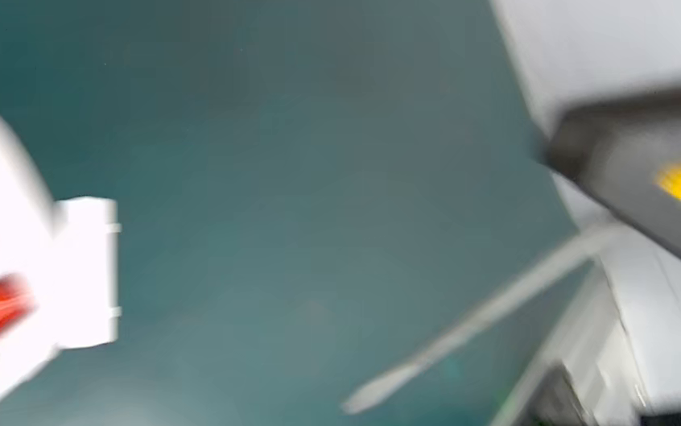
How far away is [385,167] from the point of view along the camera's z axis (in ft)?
1.319

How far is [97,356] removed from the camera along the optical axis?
20.1 cm

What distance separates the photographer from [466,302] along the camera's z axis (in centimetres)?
45.4

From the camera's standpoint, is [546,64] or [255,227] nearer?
[255,227]

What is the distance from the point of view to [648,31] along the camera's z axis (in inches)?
24.75

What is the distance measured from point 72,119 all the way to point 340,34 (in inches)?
8.83

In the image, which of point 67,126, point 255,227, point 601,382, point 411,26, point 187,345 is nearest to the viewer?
point 67,126

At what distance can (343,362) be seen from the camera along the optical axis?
1.067 ft

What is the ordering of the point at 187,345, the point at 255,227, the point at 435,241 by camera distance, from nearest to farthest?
the point at 187,345 < the point at 255,227 < the point at 435,241

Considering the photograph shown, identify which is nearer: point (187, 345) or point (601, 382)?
point (187, 345)

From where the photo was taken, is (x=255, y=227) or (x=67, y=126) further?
(x=255, y=227)

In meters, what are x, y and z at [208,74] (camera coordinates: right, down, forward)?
(-0.070, -0.069, 0.278)

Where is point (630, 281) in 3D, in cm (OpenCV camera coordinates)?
(29.6, 6.9, 71.5)

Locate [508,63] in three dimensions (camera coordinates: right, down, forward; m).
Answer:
(0.157, -0.144, 0.625)

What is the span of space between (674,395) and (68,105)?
737mm

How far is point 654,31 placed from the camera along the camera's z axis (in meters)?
0.628

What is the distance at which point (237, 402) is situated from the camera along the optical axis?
0.257 meters

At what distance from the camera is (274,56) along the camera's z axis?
0.326m

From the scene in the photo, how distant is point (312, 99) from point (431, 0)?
0.217 metres

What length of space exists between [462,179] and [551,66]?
0.246 metres

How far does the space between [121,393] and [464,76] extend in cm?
42.0

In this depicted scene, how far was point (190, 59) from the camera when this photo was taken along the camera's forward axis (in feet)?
0.886

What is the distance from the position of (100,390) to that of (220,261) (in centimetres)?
8.6
